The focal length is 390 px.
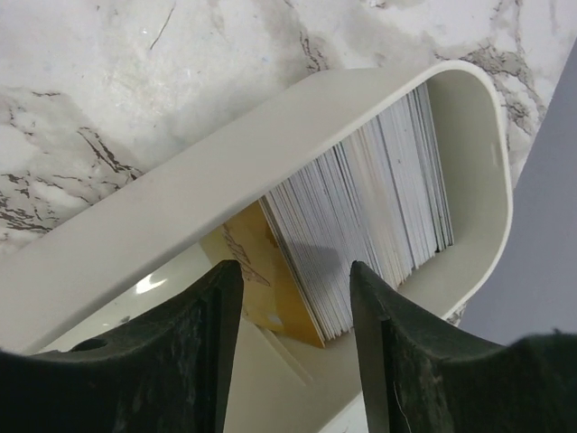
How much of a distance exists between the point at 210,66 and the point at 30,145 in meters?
0.074

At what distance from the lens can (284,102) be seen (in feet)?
0.552

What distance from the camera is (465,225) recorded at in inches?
7.27

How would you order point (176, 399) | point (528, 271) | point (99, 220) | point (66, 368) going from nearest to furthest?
1. point (66, 368)
2. point (176, 399)
3. point (99, 220)
4. point (528, 271)

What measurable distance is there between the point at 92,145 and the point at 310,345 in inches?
4.81

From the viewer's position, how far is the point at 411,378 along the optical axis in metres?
0.060

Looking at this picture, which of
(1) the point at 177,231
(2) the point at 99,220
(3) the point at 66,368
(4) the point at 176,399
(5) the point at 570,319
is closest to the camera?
(3) the point at 66,368

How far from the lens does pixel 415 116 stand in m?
0.157

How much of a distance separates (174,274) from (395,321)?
4.94 inches

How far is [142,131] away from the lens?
0.530 feet

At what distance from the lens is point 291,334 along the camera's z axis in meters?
0.179

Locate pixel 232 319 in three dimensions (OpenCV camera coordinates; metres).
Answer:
(-0.019, 0.035, 0.132)

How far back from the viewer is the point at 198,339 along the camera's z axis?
0.094 m

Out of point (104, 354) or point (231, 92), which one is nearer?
point (104, 354)

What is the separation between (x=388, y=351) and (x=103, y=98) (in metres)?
0.137

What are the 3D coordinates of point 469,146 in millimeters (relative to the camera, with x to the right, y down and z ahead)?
(78, -30, 165)

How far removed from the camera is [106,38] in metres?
0.147

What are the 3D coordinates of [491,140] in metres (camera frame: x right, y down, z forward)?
(0.084, -0.032, 0.158)

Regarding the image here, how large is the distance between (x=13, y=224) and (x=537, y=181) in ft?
1.154

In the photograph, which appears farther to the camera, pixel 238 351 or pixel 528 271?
pixel 528 271

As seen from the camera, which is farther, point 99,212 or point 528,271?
point 528,271

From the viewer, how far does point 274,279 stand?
16.1 cm

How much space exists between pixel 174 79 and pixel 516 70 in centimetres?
23.4
